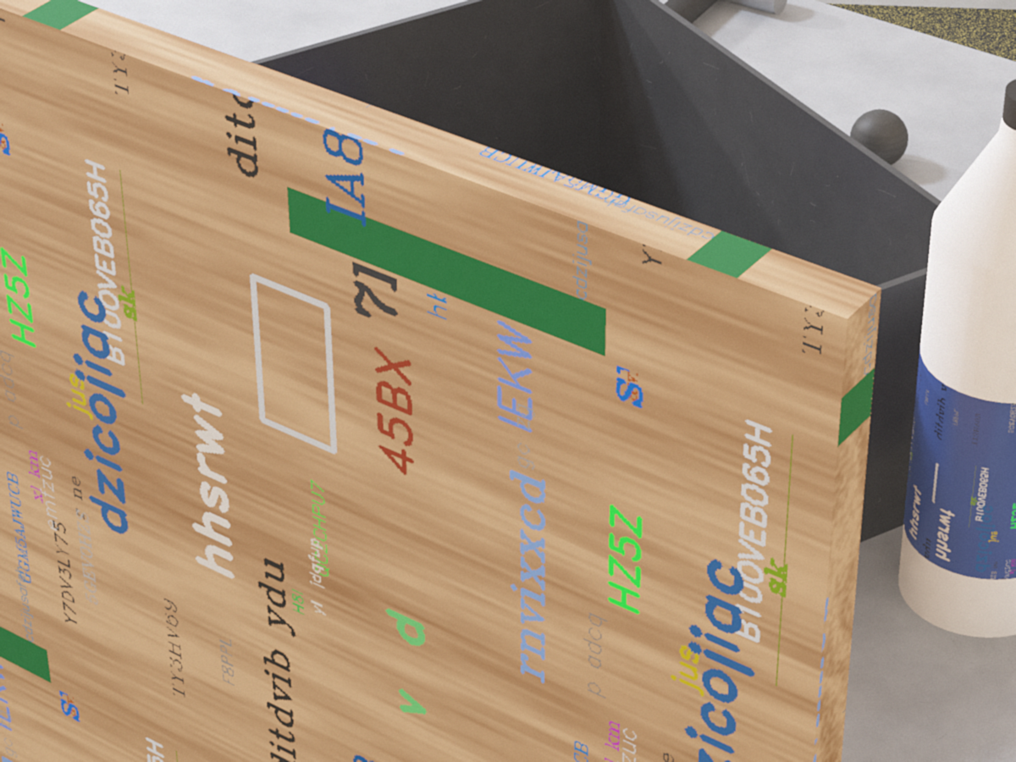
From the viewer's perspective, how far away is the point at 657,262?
85.8 centimetres

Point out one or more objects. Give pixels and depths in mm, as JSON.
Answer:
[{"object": "ball", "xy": [881, 134], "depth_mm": 1904}]

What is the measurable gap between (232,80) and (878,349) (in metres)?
0.650

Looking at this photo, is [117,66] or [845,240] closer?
[117,66]

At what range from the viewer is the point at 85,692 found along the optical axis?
1166 mm

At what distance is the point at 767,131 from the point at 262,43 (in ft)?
1.711

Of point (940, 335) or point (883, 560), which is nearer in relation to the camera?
point (940, 335)

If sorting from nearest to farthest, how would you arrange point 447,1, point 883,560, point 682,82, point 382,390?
1. point 382,390
2. point 883,560
3. point 682,82
4. point 447,1

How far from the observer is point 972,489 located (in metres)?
1.473

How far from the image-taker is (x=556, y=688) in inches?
38.74

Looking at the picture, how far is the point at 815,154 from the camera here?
1.657 meters

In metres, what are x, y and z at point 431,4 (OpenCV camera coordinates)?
(-0.058, -0.283, 2.131)

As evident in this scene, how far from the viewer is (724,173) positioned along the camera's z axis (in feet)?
5.754

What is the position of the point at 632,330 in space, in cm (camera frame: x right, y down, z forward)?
(3.9, -1.6, 87.9)

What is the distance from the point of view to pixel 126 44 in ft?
3.163

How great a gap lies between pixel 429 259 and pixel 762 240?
842 millimetres

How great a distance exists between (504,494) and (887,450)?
650mm

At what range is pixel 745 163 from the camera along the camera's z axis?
172.9 centimetres
